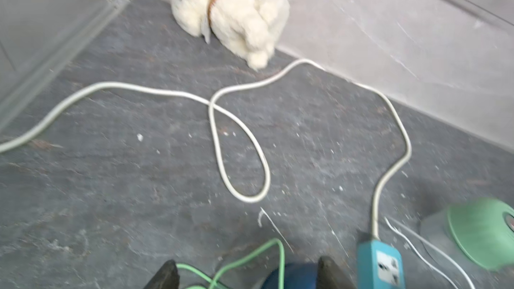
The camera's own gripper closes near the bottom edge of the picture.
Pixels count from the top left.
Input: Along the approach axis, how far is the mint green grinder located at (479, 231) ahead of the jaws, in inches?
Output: It's 7.1 in.
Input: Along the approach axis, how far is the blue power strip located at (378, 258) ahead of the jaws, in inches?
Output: It's 6.4 in.
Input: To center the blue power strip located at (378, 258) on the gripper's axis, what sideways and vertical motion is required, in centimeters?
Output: In the tool frame, pointing the fingers straight at the blue power strip located at (378, 258) calls for a shift of 18.0 cm to the right and 19.8 cm down.
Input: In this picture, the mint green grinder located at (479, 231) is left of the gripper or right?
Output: My answer: right.
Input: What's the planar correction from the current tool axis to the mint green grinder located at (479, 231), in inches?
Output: Move 12.6 in to the right and 6.7 in down.
